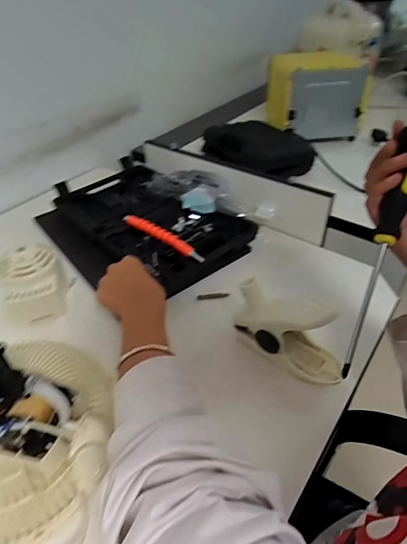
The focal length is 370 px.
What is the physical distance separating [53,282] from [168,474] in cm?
36.8

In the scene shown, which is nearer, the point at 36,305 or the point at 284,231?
the point at 36,305

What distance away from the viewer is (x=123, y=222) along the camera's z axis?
0.625m

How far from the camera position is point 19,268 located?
49.4 cm

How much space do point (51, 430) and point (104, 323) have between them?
208mm

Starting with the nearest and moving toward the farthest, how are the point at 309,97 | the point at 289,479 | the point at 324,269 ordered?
the point at 289,479
the point at 324,269
the point at 309,97

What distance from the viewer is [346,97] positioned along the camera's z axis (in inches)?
34.10

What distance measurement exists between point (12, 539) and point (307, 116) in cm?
91.6

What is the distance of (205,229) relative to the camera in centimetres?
64.1

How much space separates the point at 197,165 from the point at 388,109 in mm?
682

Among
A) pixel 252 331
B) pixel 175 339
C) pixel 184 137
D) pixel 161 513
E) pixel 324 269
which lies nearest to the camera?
pixel 161 513

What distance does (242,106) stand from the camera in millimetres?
1099

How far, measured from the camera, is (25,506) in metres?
0.313

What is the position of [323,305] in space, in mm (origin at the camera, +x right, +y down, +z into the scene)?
(130, 36, 402)

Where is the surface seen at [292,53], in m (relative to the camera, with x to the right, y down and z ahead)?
(0.236, -0.580, 0.989)

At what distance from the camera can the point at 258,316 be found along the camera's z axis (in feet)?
1.444

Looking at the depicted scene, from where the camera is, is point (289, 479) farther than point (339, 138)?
No

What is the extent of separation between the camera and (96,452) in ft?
1.058

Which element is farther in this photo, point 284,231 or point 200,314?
point 284,231

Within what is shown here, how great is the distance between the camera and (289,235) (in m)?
0.642

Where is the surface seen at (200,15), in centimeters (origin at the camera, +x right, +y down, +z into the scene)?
(-0.5, -49.5, 71.7)

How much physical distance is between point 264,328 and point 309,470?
14.9 cm

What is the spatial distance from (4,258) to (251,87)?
1.155 m
